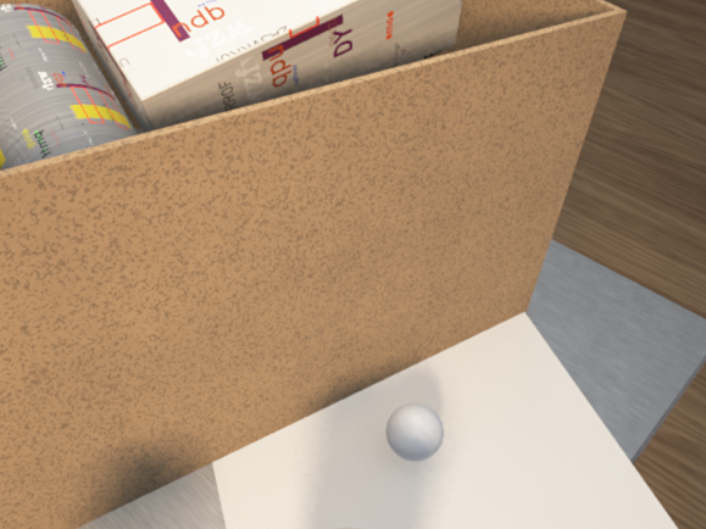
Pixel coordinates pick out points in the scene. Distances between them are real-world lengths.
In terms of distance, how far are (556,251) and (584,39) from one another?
0.768 ft

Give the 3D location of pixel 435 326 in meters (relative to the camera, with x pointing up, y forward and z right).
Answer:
(-0.040, 0.443, 0.054)

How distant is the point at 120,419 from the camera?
0.327 m

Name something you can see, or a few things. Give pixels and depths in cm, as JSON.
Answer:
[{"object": "ball", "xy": [415, 432], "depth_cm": 38.2}, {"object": "box", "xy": [262, 10], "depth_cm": 32.0}]

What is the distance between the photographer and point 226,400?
0.365 meters

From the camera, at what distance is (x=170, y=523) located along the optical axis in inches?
14.36

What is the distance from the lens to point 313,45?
0.331 meters

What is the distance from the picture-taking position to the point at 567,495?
1.285 ft

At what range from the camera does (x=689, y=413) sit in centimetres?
122.3

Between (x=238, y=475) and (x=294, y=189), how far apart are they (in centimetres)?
18.3

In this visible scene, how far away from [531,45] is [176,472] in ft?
0.963

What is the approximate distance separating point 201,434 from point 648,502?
258 mm

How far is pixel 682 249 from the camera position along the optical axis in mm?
1572

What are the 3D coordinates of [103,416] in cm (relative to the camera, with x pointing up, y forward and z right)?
(-7.3, 31.9, -11.9)

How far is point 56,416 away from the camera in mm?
302
